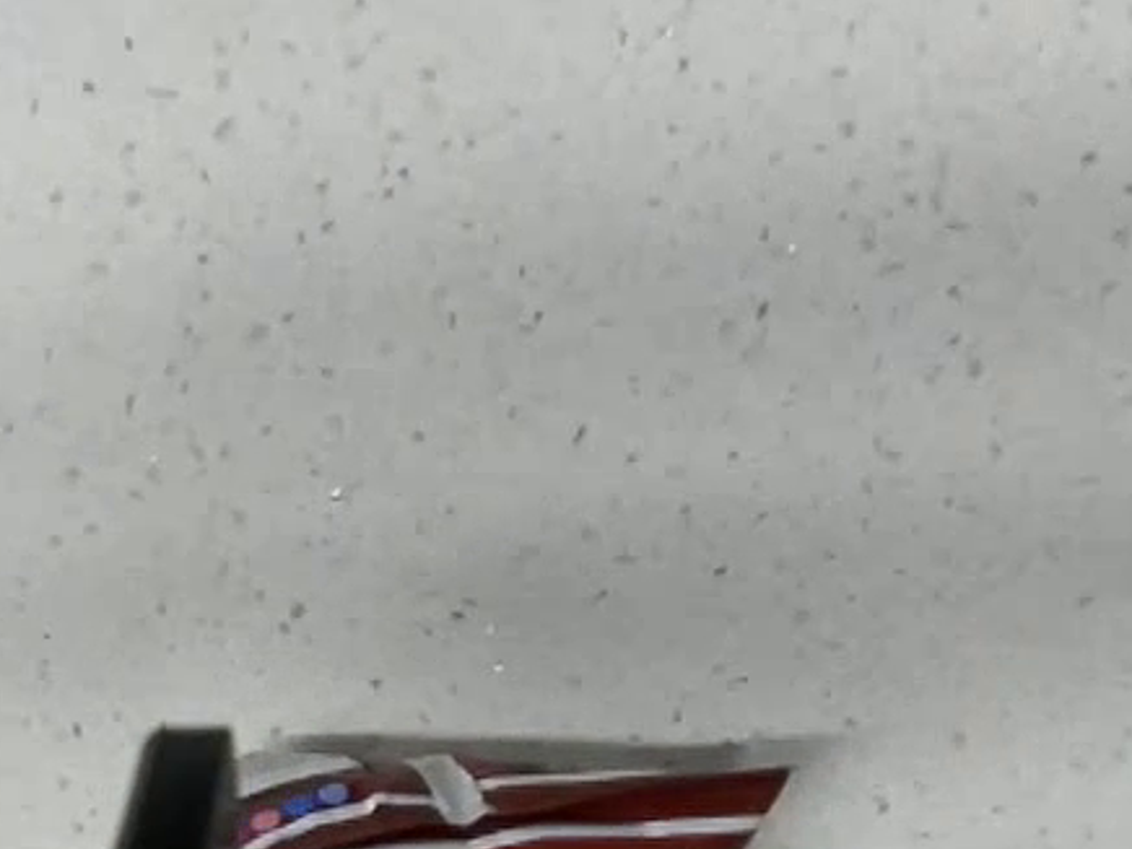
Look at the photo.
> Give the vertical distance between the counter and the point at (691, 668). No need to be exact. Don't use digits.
zero centimetres
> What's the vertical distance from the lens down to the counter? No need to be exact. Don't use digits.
thirty-four centimetres
